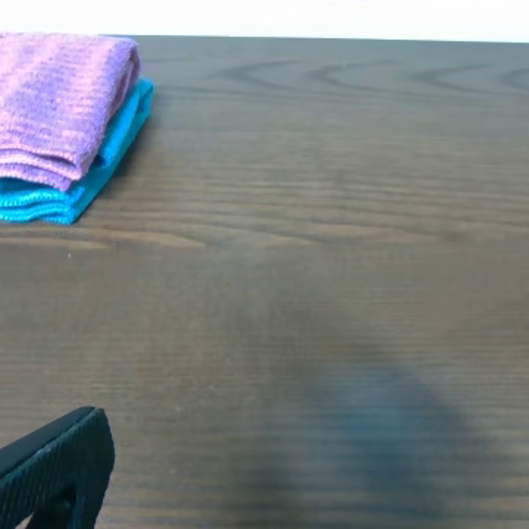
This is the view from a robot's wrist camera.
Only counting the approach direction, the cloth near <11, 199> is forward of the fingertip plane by 226 mm.
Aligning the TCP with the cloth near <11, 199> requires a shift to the left.
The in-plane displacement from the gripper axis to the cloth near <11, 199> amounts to 206 mm to the left and 25 mm down.
